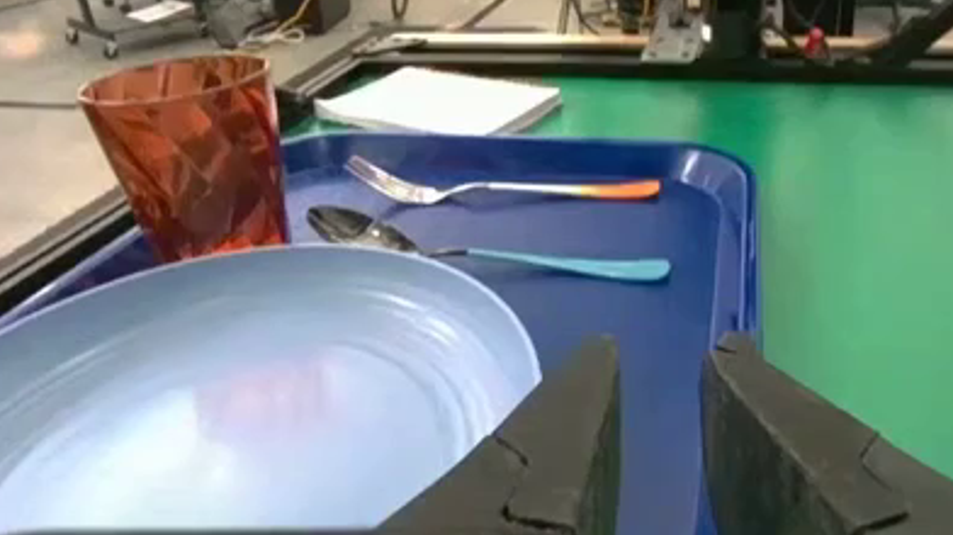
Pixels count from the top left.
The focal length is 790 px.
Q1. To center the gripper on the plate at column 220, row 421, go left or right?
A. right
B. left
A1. B. left

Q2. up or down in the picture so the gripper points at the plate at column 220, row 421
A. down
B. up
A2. A. down

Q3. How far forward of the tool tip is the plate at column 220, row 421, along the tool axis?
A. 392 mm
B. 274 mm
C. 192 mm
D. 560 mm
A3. C. 192 mm

